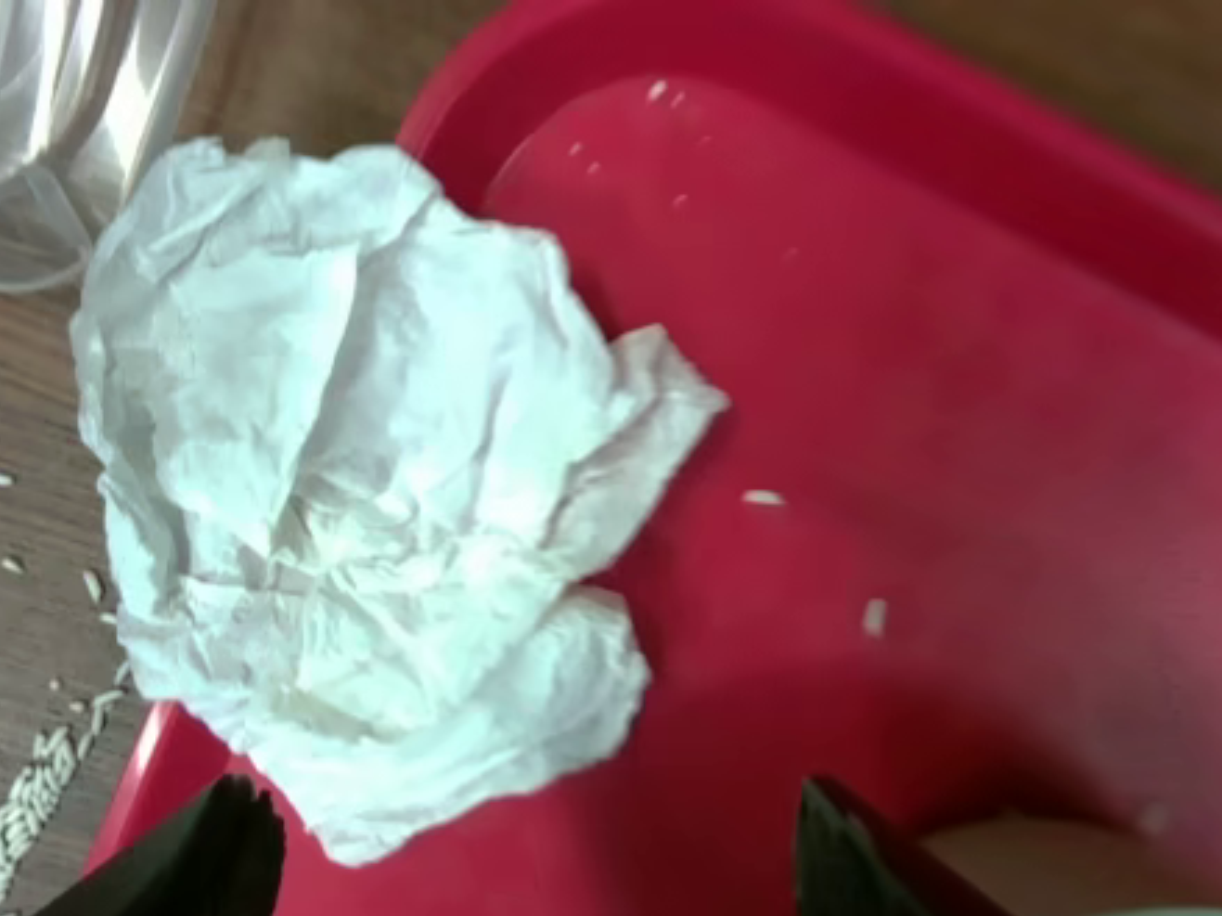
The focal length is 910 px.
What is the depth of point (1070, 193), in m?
0.145
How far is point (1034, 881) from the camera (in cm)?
14.8
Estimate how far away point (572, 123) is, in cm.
15.1
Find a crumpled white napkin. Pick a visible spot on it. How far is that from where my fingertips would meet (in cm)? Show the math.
Where the fingertips would meet: pixel (526, 823), depth ≈ 9.5 cm
Crumpled white napkin: pixel (366, 477), depth ≈ 14.3 cm
Ahead = object depth - fingertip depth = 14.3 - 9.5 = 4.8 cm
Right of the fingertips ≈ -2.6 cm
Down from the fingertips ≈ -3.8 cm
Straight-line distance = √(ahead² + right² + down²) = √(4.8² + (-2.6)² + (-3.8)²) = 6.7 cm
